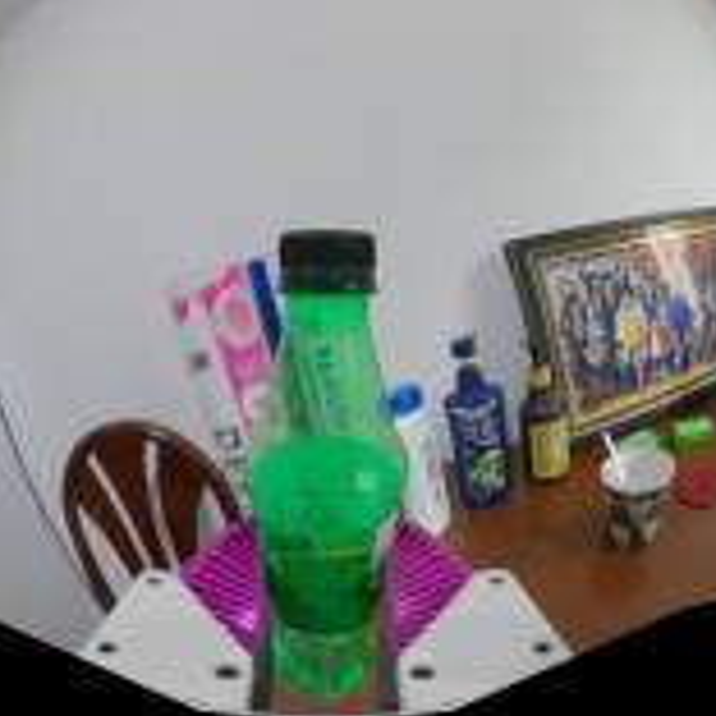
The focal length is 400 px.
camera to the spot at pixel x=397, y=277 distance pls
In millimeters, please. It's 658mm away.
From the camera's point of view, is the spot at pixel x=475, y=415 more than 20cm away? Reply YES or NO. YES
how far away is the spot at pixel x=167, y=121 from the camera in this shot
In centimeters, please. About 63.6cm from the camera.
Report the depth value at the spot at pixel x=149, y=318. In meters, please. About 0.727m from the camera.
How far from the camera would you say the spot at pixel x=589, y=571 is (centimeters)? 33.9cm.
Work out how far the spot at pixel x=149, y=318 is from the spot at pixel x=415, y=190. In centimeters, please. They're about 56.2cm apart.
